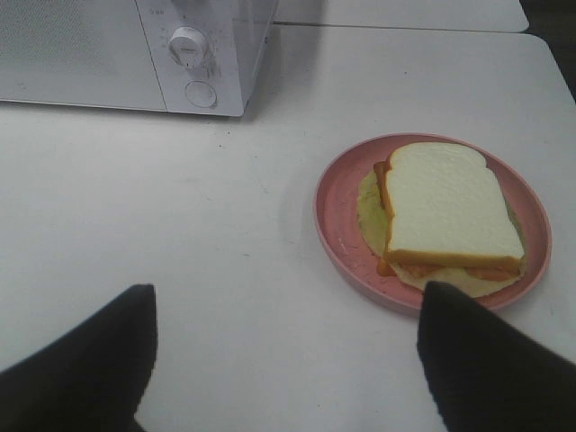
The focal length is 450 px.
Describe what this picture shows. A sandwich made with white bread sits on a round pink plate on a pale surface, with a grey object with a round knob behind it and dark gripper fingers at the bottom edge.
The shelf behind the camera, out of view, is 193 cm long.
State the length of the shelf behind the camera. The shelf behind the camera is 193 cm long.
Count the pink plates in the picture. One plate
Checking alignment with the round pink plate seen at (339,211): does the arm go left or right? right
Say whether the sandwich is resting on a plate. Yes, it is.
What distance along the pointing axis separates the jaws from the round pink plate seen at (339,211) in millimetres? 308
